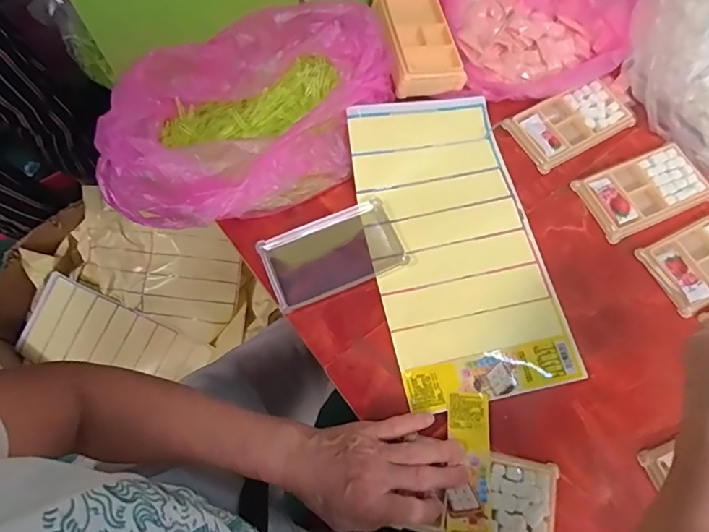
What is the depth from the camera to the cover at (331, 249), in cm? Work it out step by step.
Opposite edges: (269, 279), (394, 228)
True size across the line of sight: about 14.4 cm
Size in pixels = sqrt((394 - 269)^2 + (279 - 228)^2) = 135 px
Focal length: about 480 px
Depth = focal length * true size / size in pixels = 480 * 14.4 / 135 = 51.2 cm
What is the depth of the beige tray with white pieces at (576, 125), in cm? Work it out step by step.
Opposite edges: (522, 148), (620, 93)
True size across the line of sight: about 13.2 cm
Size in pixels = sqrt((620 - 522)^2 + (148 - 93)^2) = 112 px
Depth = focal length * true size / size in pixels = 480 * 13.2 / 112 = 56.6 cm
